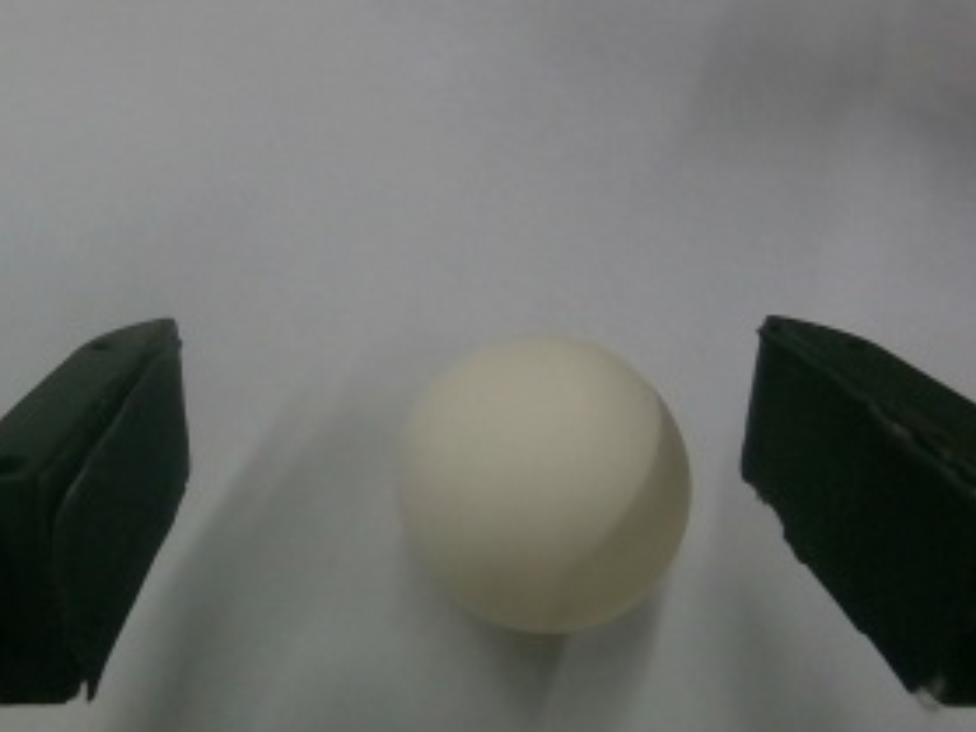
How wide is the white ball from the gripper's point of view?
4.0 cm
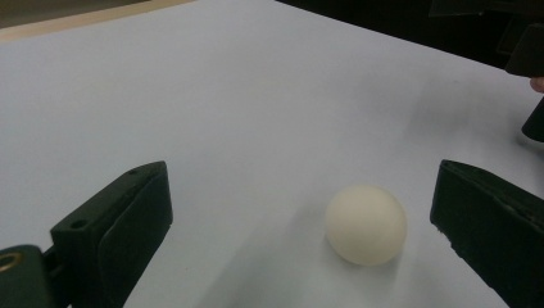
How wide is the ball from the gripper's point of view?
4.0 cm
